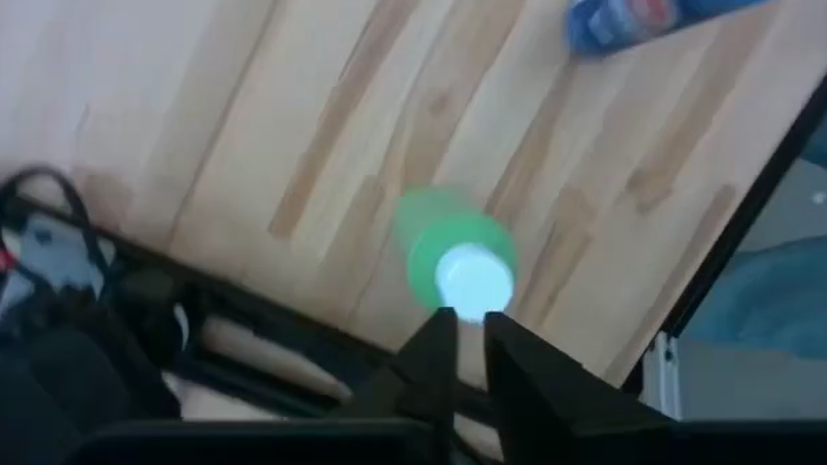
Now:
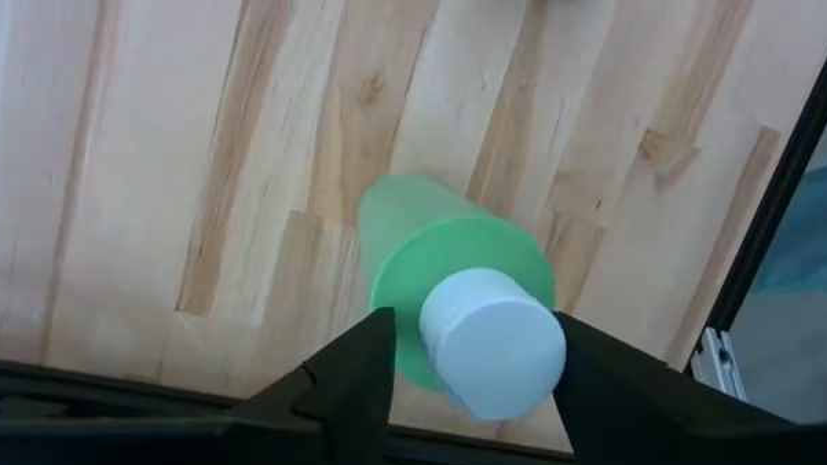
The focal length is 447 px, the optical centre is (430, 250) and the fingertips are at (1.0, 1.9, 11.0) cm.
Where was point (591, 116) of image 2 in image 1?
[595, 151]
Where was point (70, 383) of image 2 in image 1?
[183, 268]
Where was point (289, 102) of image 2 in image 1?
[382, 97]
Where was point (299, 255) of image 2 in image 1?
[365, 207]
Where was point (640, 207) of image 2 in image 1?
[622, 224]
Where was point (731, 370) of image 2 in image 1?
[672, 367]
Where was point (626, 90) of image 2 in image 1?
[626, 136]
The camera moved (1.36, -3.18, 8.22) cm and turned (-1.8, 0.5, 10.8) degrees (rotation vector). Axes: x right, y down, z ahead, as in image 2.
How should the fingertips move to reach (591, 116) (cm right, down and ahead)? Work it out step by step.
In image 1: (595, 151)
Lens distortion: small
Without the rotation = (595, 151) rotated by (1.8, -0.5, -10.8) degrees = (569, 107)
Disparity in x = 569 − 591 = -22 px
Pixels from centre = 569 − 430 = 139 px
Depth = (focal length × move right − pixels from centre × move ahead) ÷ disparity = (447 × 1.36 − 139 × 8.22) ÷ (-22) = (607.92 − 1142.58) ÷ (-22) = -534.66 ÷ (-22) = 24.3 cm
Right of the camera = (x − centre x) × depth ÷ focal length = (591 − 430) × 24.3 ÷ 447 = 8.8 cm
Down from the camera = (y − centre y) × depth ÷ focal length = (116 − 250) × 24.3 ÷ 447 = -7.3 cm
From the fingertips = (right, down, depth) − fingertips = (8.8, -7.3, 24.3) − (1.0, 1.9, 11.0) = (7.8, -9.2, 13.3) cm
Between the fingers? no
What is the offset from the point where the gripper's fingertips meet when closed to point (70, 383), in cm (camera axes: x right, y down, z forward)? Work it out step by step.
In image 1: (183, 268)
Lens distortion: small
Without the rotation = (183, 268) rotated by (1.8, -0.5, -10.8) degrees = (185, 301)
Disparity in x = 185 − 70 = 115 px
Pixels from centre = 185 − 430 = -245 px
Depth = (focal length × move right − pixels from centre × move ahead) ÷ disparity = (447 × 1.36 − (-245) × 8.22) ÷ 115 = (607.92 − (-2013.9)) ÷ 115 = 2621.82 ÷ 115 = 22.8 cm
Right of the camera ≈ -18.6 cm
Down from the camera ≈ 6.9 cm
From the fingertips = (right, down, depth) − fingertips = (-18.6, 6.9, 22.8) − (1.0, 1.9, 11.0) = (-19.6, 5.0, 11.8) cm
Between the fingers? no
